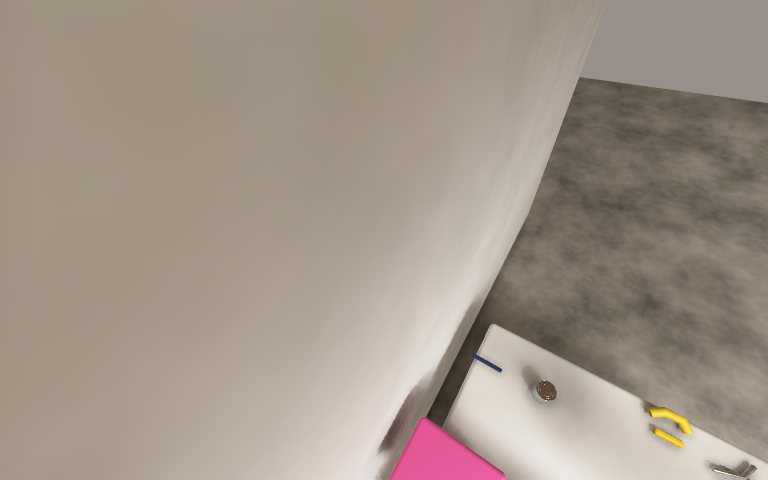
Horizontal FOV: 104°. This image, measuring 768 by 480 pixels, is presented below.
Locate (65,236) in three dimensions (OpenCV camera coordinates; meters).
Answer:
(-0.111, -0.001, 0.105)

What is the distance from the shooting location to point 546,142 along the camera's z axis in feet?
4.503

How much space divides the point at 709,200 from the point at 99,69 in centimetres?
316.4

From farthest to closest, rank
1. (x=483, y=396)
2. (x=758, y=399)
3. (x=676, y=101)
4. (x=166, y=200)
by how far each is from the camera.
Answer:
(x=676, y=101), (x=758, y=399), (x=483, y=396), (x=166, y=200)

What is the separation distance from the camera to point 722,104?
267.8 centimetres

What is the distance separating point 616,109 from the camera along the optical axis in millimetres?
2845

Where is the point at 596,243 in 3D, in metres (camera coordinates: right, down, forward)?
(1.464, 0.024, 2.075)

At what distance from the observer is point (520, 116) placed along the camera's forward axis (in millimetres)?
669

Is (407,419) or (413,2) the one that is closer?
(413,2)

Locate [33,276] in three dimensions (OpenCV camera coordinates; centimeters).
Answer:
(-11.8, 1.2, 10.2)

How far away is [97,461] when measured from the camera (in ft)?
0.480

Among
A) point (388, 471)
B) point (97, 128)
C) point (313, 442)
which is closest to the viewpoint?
point (97, 128)

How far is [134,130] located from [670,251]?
270.2 centimetres

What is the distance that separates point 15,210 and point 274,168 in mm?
96

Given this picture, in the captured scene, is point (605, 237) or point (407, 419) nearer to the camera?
point (407, 419)

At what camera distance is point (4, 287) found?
97 mm

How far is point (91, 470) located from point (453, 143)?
407 millimetres

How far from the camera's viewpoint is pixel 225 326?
0.597 ft

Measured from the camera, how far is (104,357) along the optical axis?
0.131m

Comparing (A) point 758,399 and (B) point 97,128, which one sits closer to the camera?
(B) point 97,128

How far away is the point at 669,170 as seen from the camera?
2.344 metres

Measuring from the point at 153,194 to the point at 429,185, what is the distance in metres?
0.295

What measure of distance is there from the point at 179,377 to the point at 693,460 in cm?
127.8
